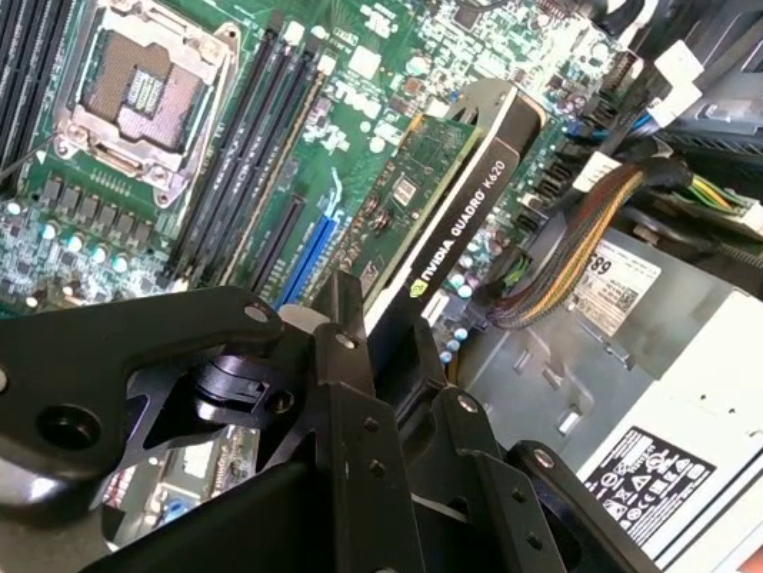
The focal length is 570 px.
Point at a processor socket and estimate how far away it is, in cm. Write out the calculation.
Position in the image: (149, 77)
Edges: (67, 73), (215, 121)
Apparent size = √((215 - 67)² + (121 - 73)²) = 156 px
True size ≈ 7.7 cm
Distance from the camera = focal length · true size / apparent size = 570 · 7.7 / 156 = 28.1 cm
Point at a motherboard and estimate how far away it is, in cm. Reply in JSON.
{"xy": [127, 149], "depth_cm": 30.2}
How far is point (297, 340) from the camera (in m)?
0.12
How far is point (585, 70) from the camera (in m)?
0.31
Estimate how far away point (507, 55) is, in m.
0.30
